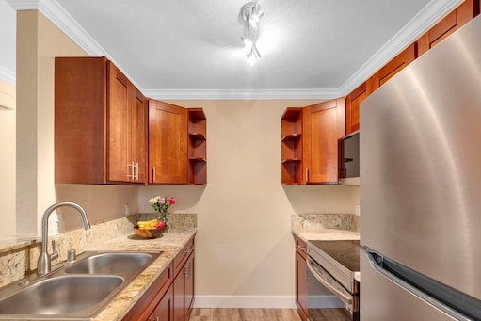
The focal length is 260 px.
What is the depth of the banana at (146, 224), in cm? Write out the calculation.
Edges: (136, 225), (157, 222)
Physical size ≈ 19.3 cm
Apparent size = √((157 − 136)² + (225 − 222)²) = 21 px
Depth = focal length × physical size / apparent size = 260 × 19.3 / 21 = 239.0 cm
